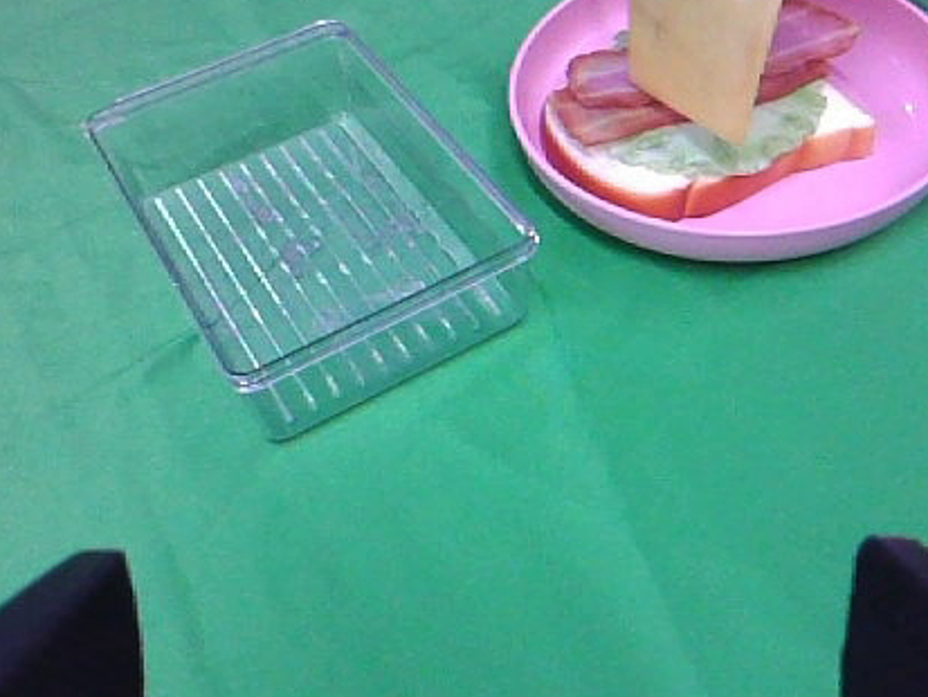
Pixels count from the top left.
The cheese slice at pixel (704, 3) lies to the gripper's right.
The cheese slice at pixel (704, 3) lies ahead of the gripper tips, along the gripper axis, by 35.5 centimeters.
